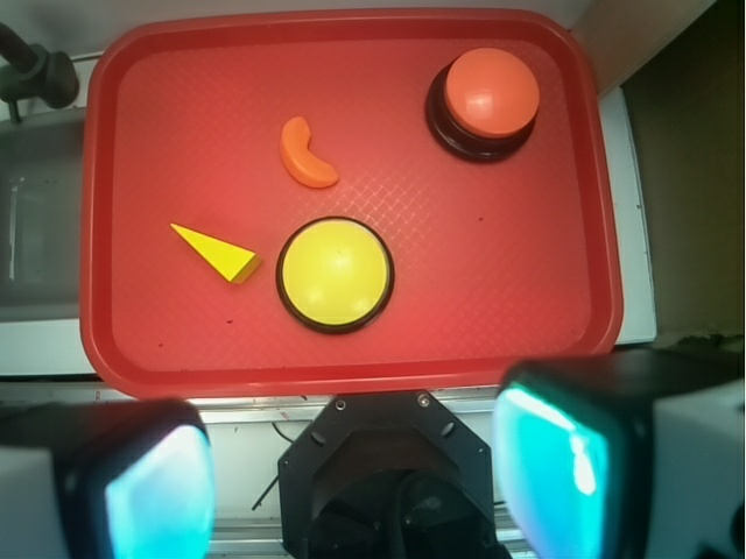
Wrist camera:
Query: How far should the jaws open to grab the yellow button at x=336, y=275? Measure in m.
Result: Looks like 0.079 meters.
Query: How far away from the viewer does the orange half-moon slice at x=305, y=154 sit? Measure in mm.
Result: The orange half-moon slice at x=305, y=154 sits about 284 millimeters away.
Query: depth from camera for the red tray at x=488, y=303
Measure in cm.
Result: Estimated at 29.3 centimeters.
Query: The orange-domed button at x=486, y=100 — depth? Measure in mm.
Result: About 266 millimeters.
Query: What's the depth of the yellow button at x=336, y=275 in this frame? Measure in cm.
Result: Approximately 25.9 centimeters.
